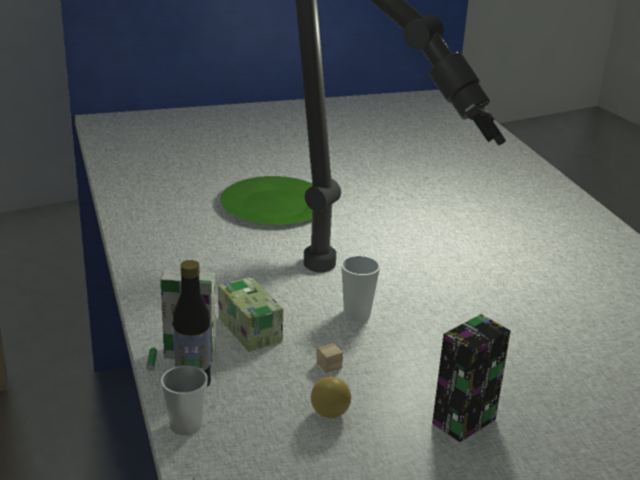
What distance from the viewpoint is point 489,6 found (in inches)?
189.41

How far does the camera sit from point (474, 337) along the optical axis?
4.706 feet

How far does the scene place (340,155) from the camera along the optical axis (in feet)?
8.12

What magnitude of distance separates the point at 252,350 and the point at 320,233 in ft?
1.08

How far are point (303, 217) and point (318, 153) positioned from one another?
12.59 inches

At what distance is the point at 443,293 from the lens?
1.89 meters

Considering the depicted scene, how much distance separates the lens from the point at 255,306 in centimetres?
167.9

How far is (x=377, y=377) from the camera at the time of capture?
5.348 ft

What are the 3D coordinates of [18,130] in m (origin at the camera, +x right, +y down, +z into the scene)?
(-1.256, -0.456, 3.901)

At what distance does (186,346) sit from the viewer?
152.8 centimetres

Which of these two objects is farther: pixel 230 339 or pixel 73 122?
pixel 73 122

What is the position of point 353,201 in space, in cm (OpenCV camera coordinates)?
(8.0, -9.2, 223.6)

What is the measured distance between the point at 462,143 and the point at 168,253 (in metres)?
0.98

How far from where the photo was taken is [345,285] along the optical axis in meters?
1.75

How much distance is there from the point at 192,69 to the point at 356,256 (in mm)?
1134

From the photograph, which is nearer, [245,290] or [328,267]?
[245,290]

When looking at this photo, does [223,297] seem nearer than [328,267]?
Yes
